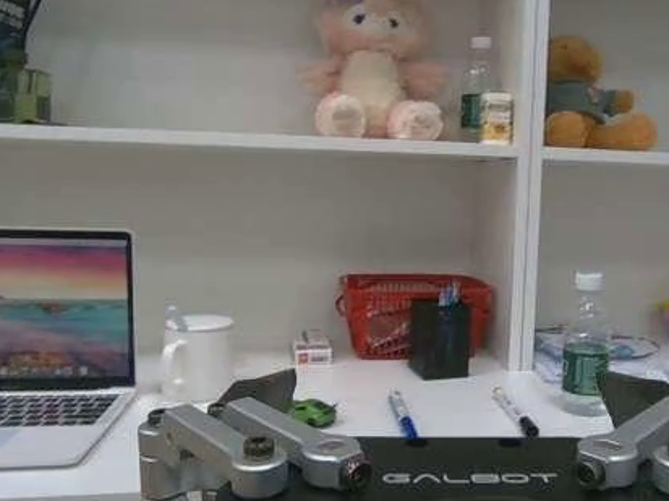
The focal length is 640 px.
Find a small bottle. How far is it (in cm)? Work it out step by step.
Position in the image: (588, 333)
Edge pixels: (581, 413), (592, 273)
Apparent size = √((592 - 581)² + (413 - 273)²) = 140 px
True size ≈ 17.7 cm
Distance = focal length · true size / apparent size = 640 · 17.7 / 140 = 80.9 cm
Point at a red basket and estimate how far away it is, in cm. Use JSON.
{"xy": [376, 300], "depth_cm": 99.3}
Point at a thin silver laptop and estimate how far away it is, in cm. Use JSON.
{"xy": [20, 313], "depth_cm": 77.7}
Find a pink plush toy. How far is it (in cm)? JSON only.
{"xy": [371, 85], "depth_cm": 99.8}
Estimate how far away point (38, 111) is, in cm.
94.0
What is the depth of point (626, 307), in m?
1.269
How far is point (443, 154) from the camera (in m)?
0.959
